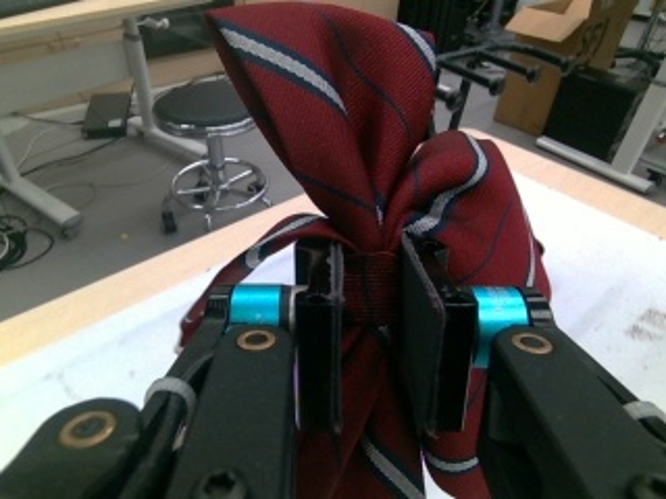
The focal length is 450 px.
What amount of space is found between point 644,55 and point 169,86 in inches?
121.44

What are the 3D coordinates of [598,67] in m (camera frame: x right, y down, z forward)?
(1.267, -0.870, 2.170)

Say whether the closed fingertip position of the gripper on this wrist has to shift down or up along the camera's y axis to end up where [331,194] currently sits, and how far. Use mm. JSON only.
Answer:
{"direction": "up", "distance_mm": 19}

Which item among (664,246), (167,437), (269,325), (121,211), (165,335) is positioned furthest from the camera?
(121,211)

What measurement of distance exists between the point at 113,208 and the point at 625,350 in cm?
157.0

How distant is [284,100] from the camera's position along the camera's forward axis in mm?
90

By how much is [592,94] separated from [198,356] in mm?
2223

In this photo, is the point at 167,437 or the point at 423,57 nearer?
the point at 167,437

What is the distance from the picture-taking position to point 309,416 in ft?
0.272

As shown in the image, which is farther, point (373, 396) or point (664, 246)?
point (664, 246)

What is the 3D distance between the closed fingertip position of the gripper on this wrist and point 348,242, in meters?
0.014

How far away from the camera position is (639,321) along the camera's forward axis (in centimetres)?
39.3

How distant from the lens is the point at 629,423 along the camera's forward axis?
5.4cm

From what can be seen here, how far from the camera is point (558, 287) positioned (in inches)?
16.50

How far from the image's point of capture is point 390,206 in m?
0.108

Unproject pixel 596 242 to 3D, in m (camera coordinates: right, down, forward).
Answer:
(0.276, -0.008, 0.477)

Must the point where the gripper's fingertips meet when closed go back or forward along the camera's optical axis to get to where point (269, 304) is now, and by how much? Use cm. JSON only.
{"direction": "back", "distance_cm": 3.0}

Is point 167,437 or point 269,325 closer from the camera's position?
point 167,437

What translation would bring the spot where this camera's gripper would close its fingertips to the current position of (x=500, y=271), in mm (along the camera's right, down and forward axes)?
(37, -2, 5)

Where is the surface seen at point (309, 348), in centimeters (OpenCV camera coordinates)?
(-0.4, 1.8, 8.1)

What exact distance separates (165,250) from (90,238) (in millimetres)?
260

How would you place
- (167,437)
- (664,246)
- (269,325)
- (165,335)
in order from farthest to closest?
(664,246) → (165,335) → (269,325) → (167,437)

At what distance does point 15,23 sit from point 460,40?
285.9 cm

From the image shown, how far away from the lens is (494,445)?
0.072 metres

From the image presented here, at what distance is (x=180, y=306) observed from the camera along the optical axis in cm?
37.8

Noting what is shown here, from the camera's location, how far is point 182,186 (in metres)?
1.580

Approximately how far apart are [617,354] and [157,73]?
259.6 cm
